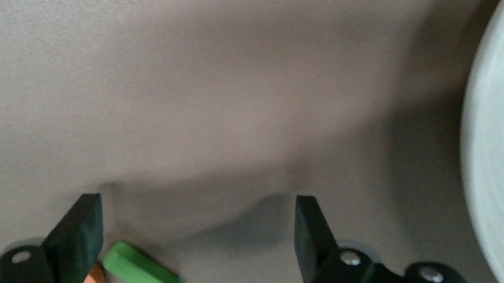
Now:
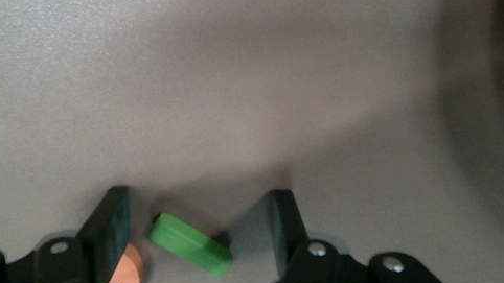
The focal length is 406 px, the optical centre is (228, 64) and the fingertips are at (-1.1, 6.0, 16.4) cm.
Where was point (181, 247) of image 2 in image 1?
[132, 275]
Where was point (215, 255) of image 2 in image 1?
out of view
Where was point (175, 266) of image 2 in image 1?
out of view
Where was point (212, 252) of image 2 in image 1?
[161, 280]
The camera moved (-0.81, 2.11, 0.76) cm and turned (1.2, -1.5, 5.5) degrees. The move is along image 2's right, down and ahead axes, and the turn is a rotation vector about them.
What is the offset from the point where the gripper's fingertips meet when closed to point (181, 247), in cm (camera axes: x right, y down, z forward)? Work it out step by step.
Same point in image 1: (132, 275)
Lens distortion: small
With the camera's turn undone = (132, 275) rotated by (-1.2, 1.5, -5.5) degrees = (163, 293)
Parallax in y = 293 - 247 = 46 px
Pixels from centre = 293 - 64 = 229 px
Depth = (focal length * move down - pixels from centre * move ahead) / parallax = (406 * 2.11 - 229 * 0.76) / 46 = (856.66 - 174.04) / 46 = 682.62 / 46 = 14.8 cm
Right of the camera = (x - centre x) * depth / focal length = (181 - 228) * 14.8 / 406 = -1.7 cm
Down from the camera = (y - centre y) * depth / focal length = (247 - 64) * 14.8 / 406 = 6.7 cm
Offset = (right, down, depth) - fingertips = (-1.7, 6.7, 14.8) - (-1.1, 6.0, 16.4) = (-0.6, 0.7, -1.6) cm
Would closing now pinch that exact spot? yes
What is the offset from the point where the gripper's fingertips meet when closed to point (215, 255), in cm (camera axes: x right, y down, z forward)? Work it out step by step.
Same point in image 1: out of view, so can't triangulate
Estimated depth ~ 15.0 cm
Right of the camera = (x - centre x) * depth / focal length = (215 - 228) * 15.0 / 406 = -0.5 cm
Down from the camera = (y - centre y) * depth / focal length = (255 - 64) * 15.0 / 406 = 7.1 cm
Offset = (right, down, depth) - fingertips = (-0.5, 7.1, 15.0) - (-1.1, 6.0, 16.4) = (0.6, 1.1, -1.4) cm
Would closing now pinch that exact spot? yes
